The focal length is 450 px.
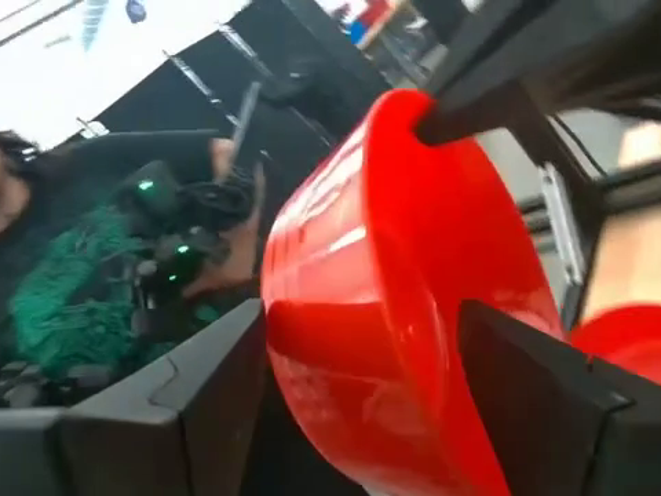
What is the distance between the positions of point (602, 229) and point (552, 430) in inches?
26.83

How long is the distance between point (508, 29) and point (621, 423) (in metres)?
0.123

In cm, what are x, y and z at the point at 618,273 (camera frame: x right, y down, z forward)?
(36.9, 3.3, 56.7)

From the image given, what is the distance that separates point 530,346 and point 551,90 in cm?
9.3

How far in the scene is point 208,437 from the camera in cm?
6.3

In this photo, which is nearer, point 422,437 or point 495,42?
point 422,437

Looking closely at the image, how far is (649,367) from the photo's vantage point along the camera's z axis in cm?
42.3

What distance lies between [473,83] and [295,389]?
10.7 cm

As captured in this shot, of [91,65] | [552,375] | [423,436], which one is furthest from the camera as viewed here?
[91,65]

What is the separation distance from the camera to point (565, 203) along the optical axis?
2.023 ft

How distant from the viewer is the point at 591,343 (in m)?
0.475

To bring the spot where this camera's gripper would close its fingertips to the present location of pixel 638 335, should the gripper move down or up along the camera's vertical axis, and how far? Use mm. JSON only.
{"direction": "down", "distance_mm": 70}

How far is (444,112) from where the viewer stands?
0.482ft

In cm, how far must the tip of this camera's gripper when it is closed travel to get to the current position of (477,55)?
9.4

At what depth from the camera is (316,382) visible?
110mm

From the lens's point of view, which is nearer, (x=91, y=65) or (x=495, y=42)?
(x=495, y=42)

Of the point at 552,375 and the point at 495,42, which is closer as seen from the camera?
the point at 552,375

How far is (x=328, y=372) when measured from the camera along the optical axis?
10.6cm

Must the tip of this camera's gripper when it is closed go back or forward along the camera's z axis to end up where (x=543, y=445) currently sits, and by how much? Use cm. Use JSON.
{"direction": "back", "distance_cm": 3.3}

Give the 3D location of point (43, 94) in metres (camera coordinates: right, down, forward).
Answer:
(-1.729, -0.925, 2.648)

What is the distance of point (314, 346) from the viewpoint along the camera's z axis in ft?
0.349

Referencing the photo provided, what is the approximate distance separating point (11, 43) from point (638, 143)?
329.0 centimetres

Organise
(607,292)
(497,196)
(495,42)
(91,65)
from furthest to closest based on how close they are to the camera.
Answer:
(91,65)
(607,292)
(497,196)
(495,42)

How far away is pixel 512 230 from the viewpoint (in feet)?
0.641

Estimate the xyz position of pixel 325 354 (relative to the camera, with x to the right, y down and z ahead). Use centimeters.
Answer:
(-0.1, 2.5, 10.4)

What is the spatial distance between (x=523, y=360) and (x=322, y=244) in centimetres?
5.1

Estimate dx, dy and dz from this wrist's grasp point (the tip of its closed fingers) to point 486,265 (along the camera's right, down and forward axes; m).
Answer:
(0.059, -0.011, 0.087)
